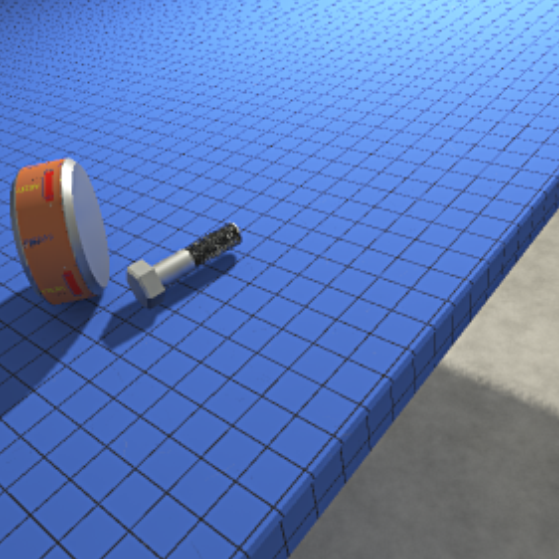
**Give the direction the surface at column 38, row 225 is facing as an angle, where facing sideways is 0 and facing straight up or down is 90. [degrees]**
38°

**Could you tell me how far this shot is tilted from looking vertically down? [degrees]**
52°

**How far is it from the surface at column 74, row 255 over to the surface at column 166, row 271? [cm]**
6 cm

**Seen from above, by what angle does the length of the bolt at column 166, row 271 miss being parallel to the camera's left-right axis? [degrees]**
41°

